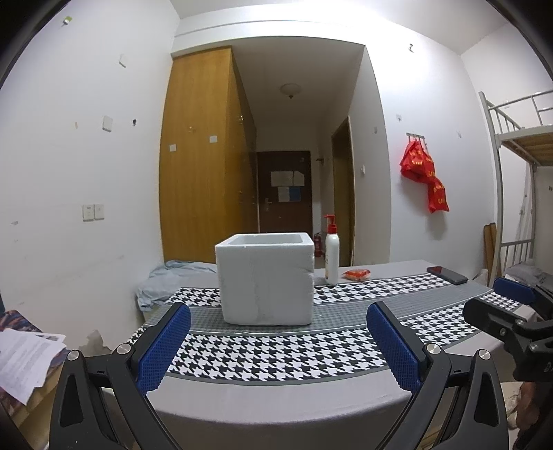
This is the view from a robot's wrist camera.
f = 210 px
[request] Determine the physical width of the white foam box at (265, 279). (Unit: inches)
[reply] 7.0 in
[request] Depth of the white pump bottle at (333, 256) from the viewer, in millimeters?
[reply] 588 mm
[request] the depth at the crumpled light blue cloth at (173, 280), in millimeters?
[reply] 1333 mm
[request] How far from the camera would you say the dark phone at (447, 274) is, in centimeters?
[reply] 53.7 cm
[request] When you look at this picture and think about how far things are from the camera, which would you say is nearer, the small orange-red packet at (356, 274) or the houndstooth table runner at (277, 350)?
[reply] the houndstooth table runner
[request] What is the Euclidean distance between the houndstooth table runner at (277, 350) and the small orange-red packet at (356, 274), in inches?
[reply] 15.4 in
